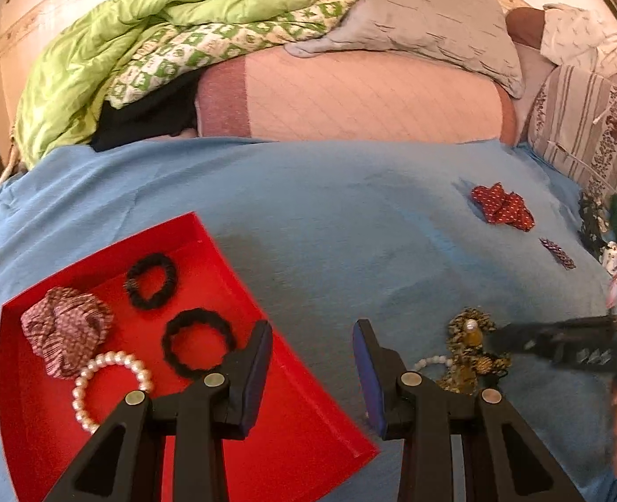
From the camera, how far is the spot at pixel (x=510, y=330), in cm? 15.4 cm.
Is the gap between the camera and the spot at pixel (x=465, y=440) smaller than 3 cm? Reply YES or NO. NO.
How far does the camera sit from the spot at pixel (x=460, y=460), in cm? 11.5 cm.
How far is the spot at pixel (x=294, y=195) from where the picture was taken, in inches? 12.6 in.
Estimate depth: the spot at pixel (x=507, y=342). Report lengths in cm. 15.2 cm.
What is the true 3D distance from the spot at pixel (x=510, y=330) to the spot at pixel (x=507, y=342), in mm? 9 mm.
